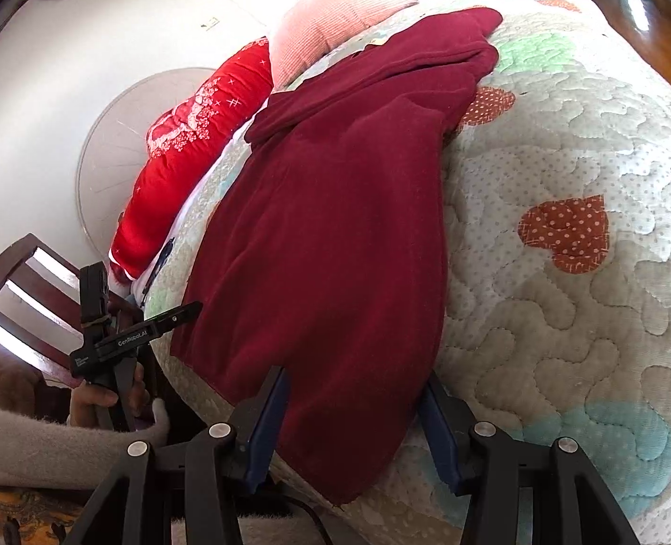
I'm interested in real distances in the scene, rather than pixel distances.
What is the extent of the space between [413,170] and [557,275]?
0.089 m

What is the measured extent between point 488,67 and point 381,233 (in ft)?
0.601

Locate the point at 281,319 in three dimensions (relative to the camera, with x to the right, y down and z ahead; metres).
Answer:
(-0.035, 0.030, 0.186)

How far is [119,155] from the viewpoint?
1.273 m

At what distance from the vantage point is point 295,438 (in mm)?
134

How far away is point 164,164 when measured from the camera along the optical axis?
677 millimetres

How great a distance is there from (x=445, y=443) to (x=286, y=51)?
2.555 ft

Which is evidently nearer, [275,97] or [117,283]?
[275,97]

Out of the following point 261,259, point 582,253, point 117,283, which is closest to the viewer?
point 582,253

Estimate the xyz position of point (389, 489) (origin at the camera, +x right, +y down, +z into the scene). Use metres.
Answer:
(0.023, 0.094, 0.100)

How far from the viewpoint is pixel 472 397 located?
3.82 inches

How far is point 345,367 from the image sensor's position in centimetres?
13.1

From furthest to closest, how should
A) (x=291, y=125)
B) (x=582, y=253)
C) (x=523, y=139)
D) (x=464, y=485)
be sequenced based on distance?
(x=291, y=125) > (x=523, y=139) > (x=582, y=253) > (x=464, y=485)

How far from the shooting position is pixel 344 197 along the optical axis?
189 millimetres

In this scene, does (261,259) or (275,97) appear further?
(275,97)

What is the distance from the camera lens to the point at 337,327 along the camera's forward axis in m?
0.150

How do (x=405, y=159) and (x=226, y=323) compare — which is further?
(x=226, y=323)

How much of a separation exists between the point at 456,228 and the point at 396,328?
0.193 ft

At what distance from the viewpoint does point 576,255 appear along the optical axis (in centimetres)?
9.2

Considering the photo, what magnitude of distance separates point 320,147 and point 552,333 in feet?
0.757

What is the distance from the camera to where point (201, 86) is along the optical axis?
0.771 m

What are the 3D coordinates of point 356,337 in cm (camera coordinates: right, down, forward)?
(1.0, 3.1, 13.8)

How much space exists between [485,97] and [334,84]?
217 mm
